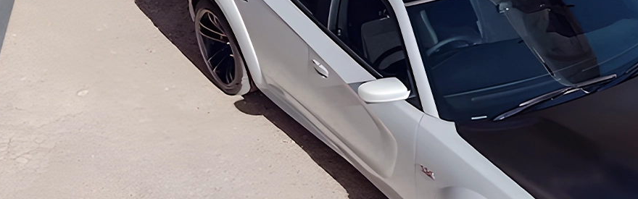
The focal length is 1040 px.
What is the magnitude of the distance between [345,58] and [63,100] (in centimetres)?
220

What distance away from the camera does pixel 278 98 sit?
19.2 feet

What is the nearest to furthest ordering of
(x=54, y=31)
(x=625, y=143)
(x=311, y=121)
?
1. (x=625, y=143)
2. (x=311, y=121)
3. (x=54, y=31)

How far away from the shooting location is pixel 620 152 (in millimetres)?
4361

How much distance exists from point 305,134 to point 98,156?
1.19 meters

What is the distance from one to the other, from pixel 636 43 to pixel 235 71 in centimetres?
241

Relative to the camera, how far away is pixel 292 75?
5527 mm

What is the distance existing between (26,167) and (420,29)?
251 centimetres

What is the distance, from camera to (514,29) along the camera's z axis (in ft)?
15.7

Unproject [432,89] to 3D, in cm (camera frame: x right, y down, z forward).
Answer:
(51, -5, 466)

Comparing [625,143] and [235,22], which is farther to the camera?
[235,22]

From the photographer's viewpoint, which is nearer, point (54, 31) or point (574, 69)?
point (574, 69)

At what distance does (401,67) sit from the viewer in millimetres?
4775

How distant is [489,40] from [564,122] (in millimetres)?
533

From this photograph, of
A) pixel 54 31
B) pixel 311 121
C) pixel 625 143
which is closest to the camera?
pixel 625 143

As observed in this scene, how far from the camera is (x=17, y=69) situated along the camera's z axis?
6693 mm

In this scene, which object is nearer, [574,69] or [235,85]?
[574,69]

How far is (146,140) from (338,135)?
4.44ft

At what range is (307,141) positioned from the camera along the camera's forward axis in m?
6.09

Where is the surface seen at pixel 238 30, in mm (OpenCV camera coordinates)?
(-446, -389, 5858)

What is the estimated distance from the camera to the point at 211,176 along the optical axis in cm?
585

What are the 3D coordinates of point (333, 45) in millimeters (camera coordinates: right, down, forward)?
(71, -263, 5110)

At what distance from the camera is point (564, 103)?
4.61 metres
